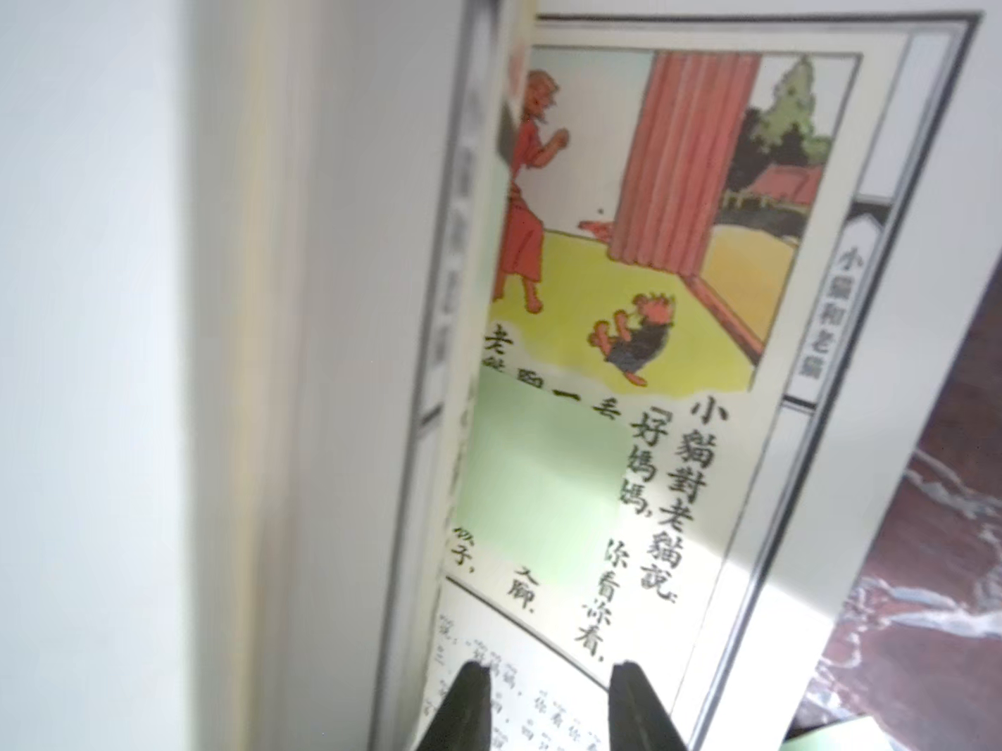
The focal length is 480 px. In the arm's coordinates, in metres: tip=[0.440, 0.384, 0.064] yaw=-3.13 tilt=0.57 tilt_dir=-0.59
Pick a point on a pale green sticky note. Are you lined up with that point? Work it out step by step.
Pale green sticky note: at (546, 462)
Going straight down, the gripper lands at: (625, 582)
Offset right in the picture ≈ -0.025 m
Offset up in the picture ≈ 0.030 m
Picture right, in the arm's axes = (cos(yaw), sin(yaw)) = (cos(-3.13), sin(-3.13)) = (-1.000, -0.012)
Picture up, in the arm's axes = (-sin(yaw), cos(yaw)) = (0.012, -1.000)
Move = offset right × picture right + offset up × picture up = -0.025 × (-1.000, -0.012) + 0.030 × (0.012, -1.000) = (0.025, -0.030) m
Goal = tip + move = (0.440, 0.384) + (0.025, -0.030) = (0.465, 0.354) m
Distance to move = √(0.025² + (-0.030)²) = 0.039 m
Lined up (within 0.02 m)? 0.039 ≥ 0.02, so no
